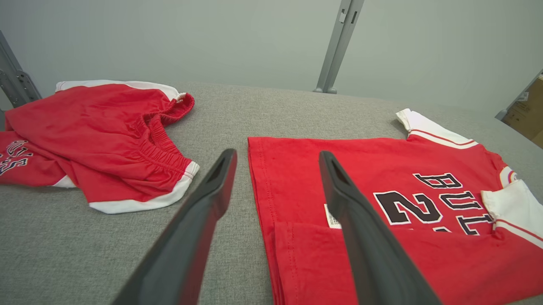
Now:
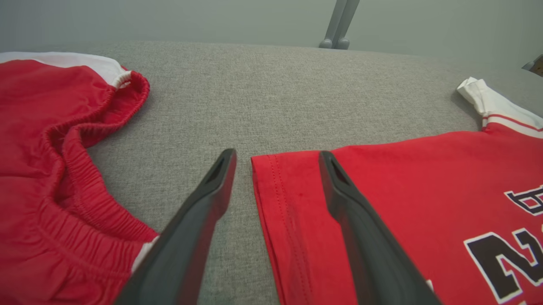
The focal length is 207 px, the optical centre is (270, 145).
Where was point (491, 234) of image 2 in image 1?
[394, 191]
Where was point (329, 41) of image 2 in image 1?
[320, 89]
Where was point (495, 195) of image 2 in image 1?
[404, 174]
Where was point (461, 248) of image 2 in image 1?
[370, 196]
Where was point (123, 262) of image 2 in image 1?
[182, 165]
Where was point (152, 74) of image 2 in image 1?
[194, 98]
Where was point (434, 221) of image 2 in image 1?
[354, 180]
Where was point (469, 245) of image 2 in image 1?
[376, 195]
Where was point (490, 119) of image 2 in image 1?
[411, 132]
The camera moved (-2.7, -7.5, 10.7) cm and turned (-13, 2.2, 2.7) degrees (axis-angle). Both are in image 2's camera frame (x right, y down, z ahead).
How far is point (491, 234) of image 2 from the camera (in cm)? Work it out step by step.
Match in image 1: (394, 191)
Lens distortion: too large to triangulate
Depth: about 14.5 cm
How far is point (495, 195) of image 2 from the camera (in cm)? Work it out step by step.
Match in image 1: (404, 174)
Lens distortion: too large to triangulate
Depth: about 16.5 cm
